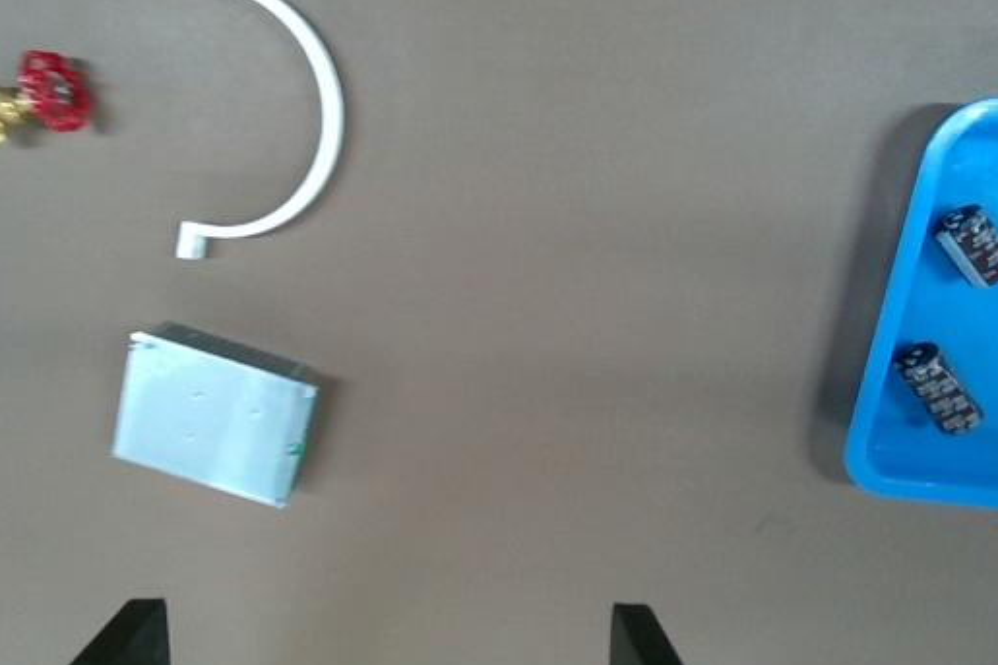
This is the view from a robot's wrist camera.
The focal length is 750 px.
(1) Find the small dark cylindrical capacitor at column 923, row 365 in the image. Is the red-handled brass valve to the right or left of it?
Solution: left
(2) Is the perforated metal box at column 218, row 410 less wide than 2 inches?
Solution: no
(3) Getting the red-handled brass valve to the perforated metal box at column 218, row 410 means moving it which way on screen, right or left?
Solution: right
